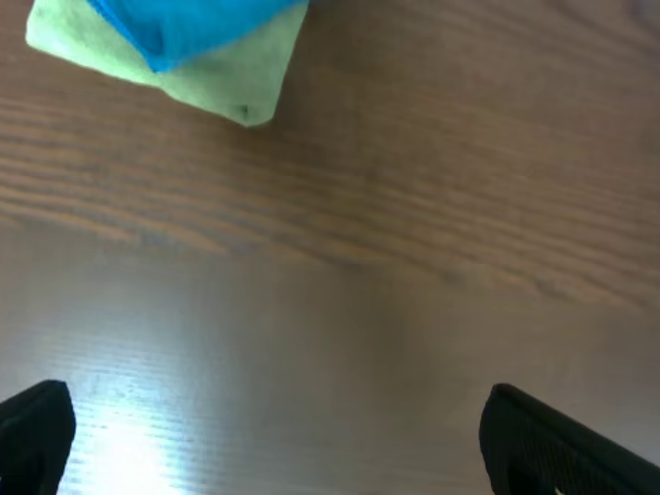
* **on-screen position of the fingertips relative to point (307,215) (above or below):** below
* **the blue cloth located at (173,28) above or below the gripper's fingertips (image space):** above
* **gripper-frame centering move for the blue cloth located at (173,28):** left by 51 mm, up by 73 mm
